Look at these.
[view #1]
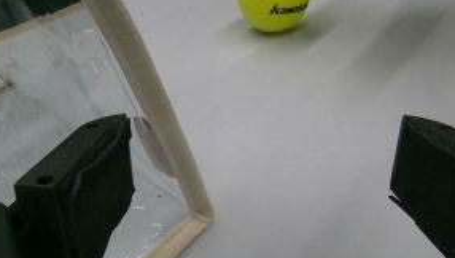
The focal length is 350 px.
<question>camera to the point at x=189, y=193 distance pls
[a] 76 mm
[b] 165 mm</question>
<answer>b</answer>
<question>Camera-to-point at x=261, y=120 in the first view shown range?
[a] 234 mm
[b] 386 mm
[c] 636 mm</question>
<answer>a</answer>
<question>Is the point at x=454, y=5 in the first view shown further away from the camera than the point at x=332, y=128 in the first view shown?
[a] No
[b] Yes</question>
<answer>b</answer>
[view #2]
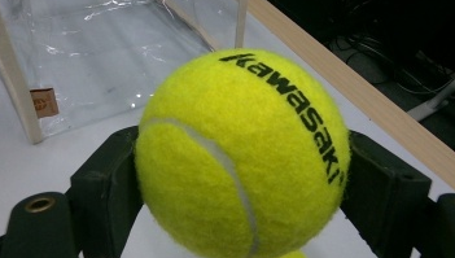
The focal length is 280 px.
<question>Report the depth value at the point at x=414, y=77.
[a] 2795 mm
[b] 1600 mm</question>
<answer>b</answer>
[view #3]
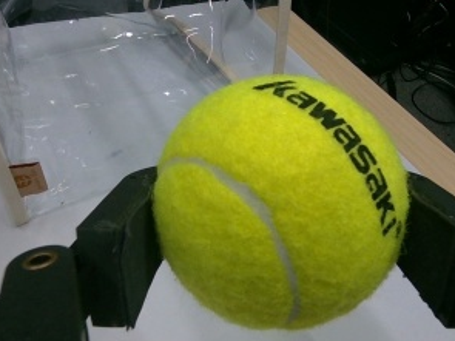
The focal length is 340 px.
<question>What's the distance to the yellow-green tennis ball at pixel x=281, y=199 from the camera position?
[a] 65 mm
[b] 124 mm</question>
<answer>a</answer>
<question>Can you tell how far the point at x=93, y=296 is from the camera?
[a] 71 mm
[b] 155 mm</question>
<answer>a</answer>
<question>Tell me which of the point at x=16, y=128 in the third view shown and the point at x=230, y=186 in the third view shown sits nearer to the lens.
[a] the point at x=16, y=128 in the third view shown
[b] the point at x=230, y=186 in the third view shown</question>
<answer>b</answer>
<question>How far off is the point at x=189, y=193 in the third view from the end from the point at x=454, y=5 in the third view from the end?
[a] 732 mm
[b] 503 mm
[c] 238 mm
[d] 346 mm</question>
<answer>d</answer>
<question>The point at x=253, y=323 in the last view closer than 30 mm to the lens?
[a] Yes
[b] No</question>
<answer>b</answer>
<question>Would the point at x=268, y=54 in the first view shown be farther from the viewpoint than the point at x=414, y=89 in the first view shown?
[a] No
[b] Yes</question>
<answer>b</answer>
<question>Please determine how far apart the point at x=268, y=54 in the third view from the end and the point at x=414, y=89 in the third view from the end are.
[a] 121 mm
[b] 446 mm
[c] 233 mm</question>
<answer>a</answer>
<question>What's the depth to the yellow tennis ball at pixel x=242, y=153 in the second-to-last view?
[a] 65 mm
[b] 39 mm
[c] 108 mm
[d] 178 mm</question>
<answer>a</answer>
